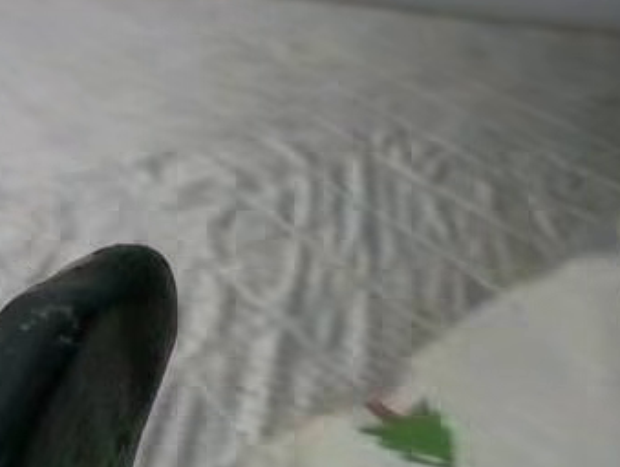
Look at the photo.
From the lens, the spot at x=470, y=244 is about 74cm away.
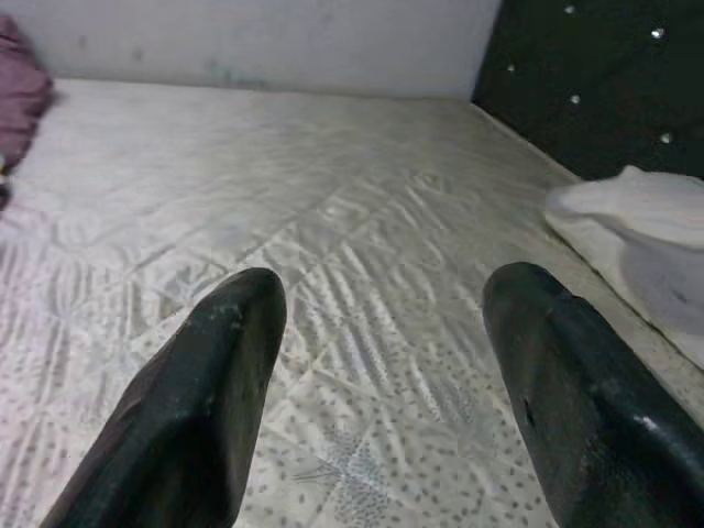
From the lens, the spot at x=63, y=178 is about 75cm away.
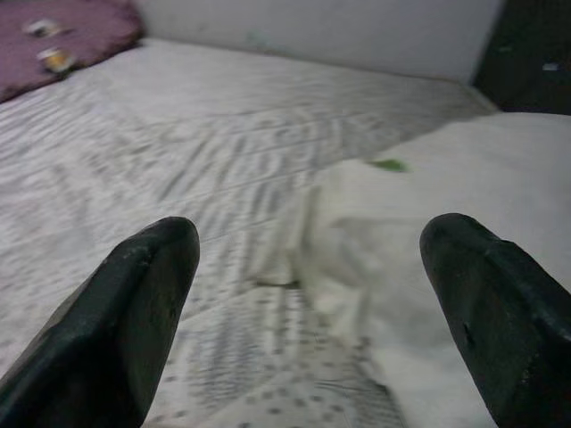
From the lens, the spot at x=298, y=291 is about 43cm away.
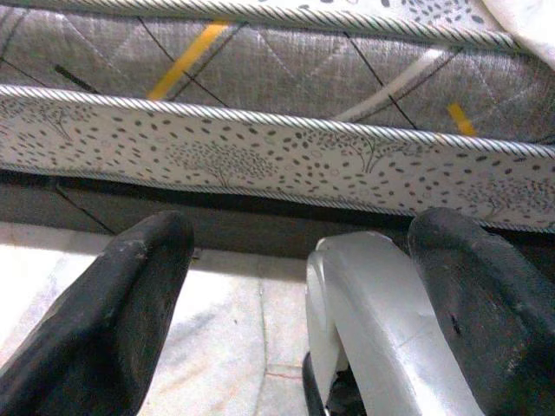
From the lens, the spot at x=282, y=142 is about 29cm away.
